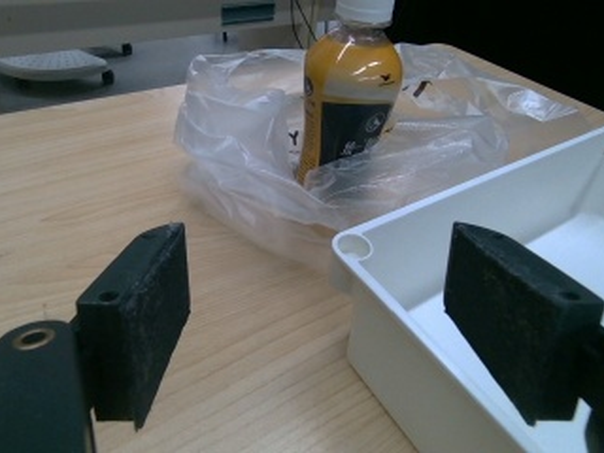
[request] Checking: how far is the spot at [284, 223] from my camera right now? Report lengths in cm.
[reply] Somewhere near 23.6 centimeters.
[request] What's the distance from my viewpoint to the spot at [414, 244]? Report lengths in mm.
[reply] The spot at [414, 244] sits about 234 millimeters away.
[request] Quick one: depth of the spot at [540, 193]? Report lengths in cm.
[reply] The depth is 30.1 centimeters.
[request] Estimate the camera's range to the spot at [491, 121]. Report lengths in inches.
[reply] Approximately 9.9 inches.
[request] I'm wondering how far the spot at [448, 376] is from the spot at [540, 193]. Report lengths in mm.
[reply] Best guess: 202 millimeters.
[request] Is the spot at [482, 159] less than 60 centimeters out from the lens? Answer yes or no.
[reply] yes
